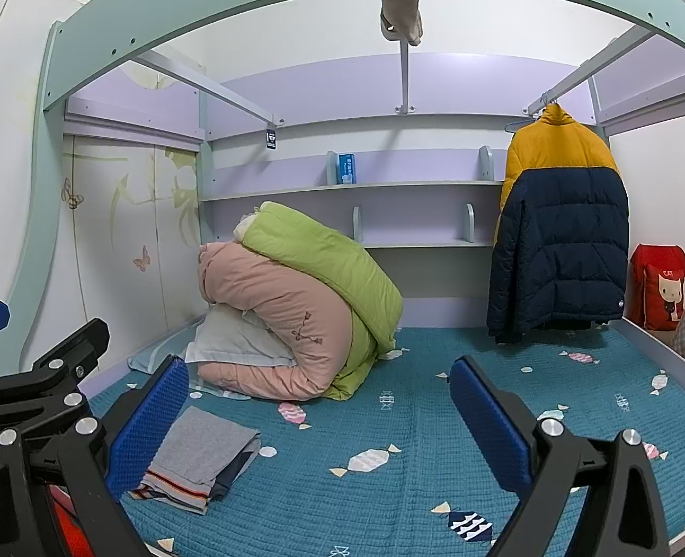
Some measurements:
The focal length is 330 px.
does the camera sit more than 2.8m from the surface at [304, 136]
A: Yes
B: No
B
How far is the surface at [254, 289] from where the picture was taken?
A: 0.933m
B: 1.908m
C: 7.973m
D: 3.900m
A
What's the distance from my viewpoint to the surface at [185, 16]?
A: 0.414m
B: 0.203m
A
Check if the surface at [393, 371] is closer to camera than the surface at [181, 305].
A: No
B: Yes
B
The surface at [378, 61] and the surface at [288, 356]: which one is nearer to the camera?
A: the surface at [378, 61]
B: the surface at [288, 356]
B
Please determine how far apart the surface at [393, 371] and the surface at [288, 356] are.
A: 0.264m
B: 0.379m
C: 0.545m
B
